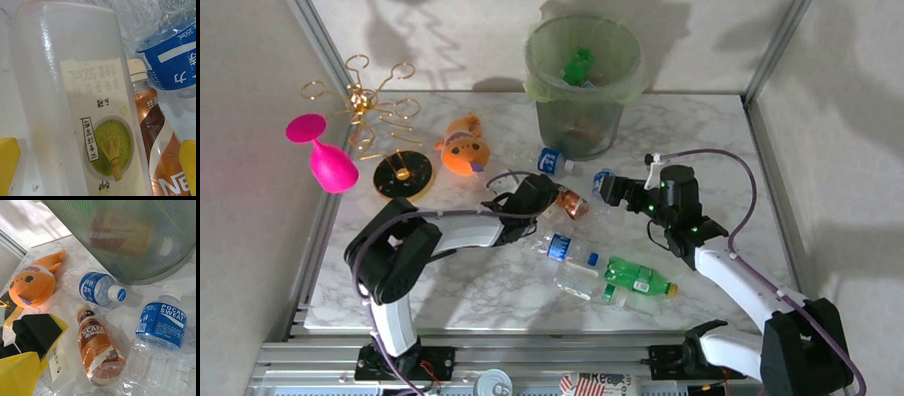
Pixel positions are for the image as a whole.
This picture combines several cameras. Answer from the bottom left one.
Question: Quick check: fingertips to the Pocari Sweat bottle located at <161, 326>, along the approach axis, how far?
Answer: 9.7 centimetres from the fingertips.

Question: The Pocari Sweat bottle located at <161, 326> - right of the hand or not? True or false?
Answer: true

